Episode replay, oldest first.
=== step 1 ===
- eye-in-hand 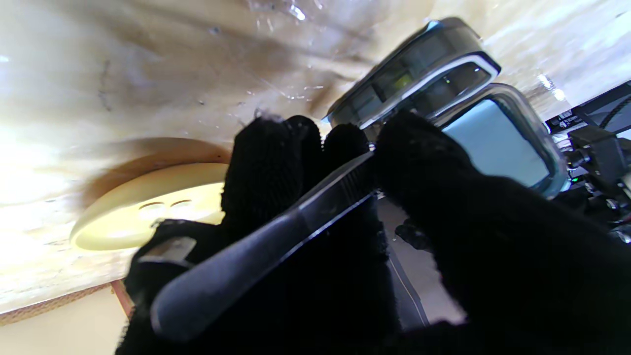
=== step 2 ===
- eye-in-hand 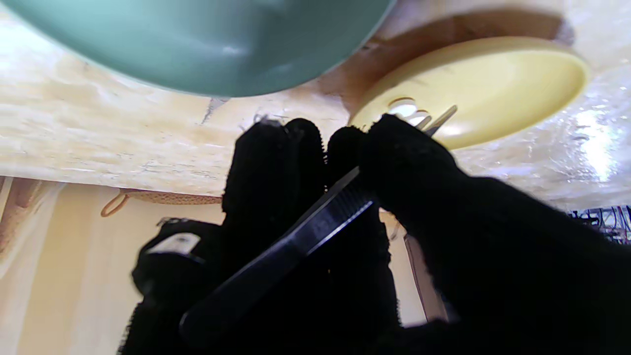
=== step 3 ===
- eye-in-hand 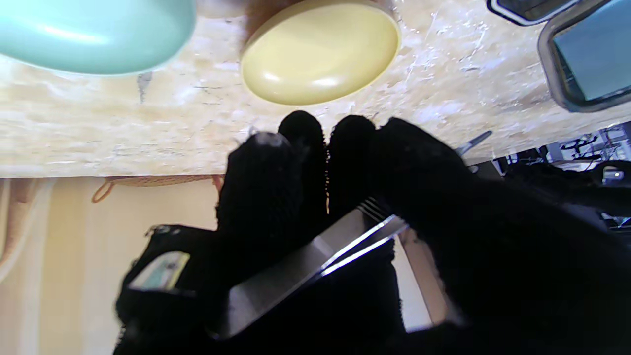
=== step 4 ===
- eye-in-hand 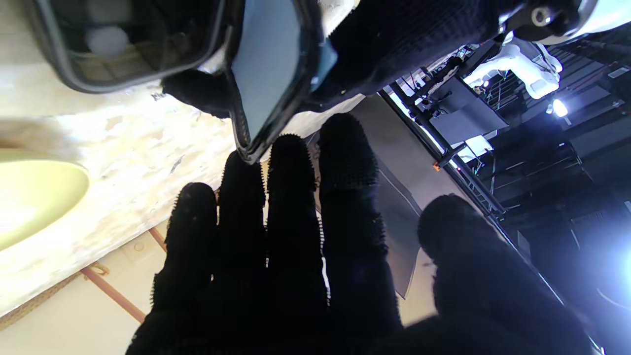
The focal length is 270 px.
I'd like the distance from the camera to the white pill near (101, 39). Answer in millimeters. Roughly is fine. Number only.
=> 91
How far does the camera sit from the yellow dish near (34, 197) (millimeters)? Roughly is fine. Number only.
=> 143
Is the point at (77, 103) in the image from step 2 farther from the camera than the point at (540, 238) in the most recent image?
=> no
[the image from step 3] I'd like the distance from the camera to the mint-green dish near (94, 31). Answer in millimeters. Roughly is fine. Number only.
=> 128
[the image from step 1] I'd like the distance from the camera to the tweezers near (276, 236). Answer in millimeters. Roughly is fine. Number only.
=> 70
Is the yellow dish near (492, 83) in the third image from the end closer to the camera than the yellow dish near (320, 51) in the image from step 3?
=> yes
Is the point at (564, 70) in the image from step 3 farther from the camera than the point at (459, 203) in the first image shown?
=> yes
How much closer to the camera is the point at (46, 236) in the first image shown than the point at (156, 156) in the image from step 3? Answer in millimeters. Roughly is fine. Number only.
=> 188
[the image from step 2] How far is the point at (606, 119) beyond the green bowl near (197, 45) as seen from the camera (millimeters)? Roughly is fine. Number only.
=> 94
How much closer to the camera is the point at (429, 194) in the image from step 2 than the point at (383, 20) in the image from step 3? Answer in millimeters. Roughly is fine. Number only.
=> 79
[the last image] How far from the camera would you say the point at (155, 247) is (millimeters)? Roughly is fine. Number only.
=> 449
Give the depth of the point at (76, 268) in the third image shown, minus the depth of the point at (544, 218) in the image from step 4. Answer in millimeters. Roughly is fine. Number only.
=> -2401
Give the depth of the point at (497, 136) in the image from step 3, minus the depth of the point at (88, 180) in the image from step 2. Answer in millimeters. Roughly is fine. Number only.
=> 227
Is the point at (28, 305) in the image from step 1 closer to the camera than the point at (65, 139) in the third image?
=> no
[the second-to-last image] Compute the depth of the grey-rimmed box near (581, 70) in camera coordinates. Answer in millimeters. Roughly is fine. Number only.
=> 149
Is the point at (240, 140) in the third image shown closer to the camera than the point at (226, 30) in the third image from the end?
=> no
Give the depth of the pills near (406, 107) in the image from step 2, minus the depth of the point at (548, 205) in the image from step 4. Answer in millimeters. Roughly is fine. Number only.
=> -2591
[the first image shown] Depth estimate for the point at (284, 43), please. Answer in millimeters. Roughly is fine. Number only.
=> 84
